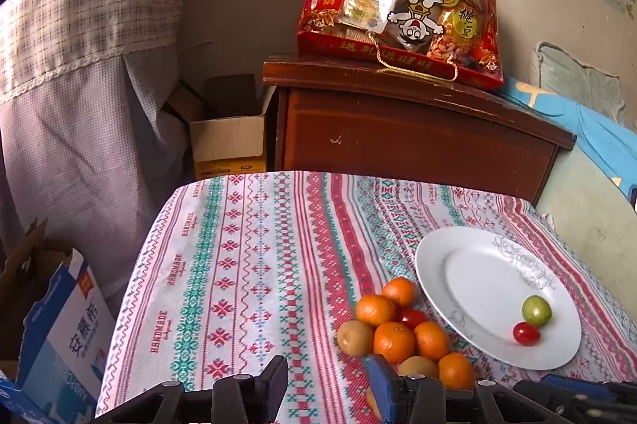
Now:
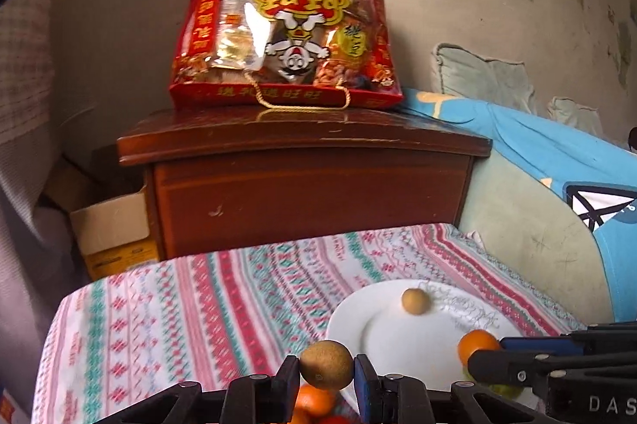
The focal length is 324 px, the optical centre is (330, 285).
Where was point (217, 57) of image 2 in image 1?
[344, 15]
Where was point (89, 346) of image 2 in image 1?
[203, 225]
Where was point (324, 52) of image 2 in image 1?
[440, 29]
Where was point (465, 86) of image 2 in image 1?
[560, 85]
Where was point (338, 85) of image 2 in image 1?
[449, 60]
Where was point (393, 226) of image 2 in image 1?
[480, 189]
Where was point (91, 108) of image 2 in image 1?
[211, 40]
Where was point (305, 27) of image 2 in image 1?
[425, 4]
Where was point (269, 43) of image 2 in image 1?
[392, 12]
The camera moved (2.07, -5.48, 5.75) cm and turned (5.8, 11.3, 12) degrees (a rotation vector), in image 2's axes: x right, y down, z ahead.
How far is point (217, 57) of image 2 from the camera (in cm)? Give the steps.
Match in image 1: (344, 15)
Lens distortion: too large to triangulate
Depth ≈ 38.4 cm
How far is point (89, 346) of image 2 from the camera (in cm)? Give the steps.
Match in image 1: (203, 225)
Lens distortion: too large to triangulate
Depth ≈ 23.8 cm
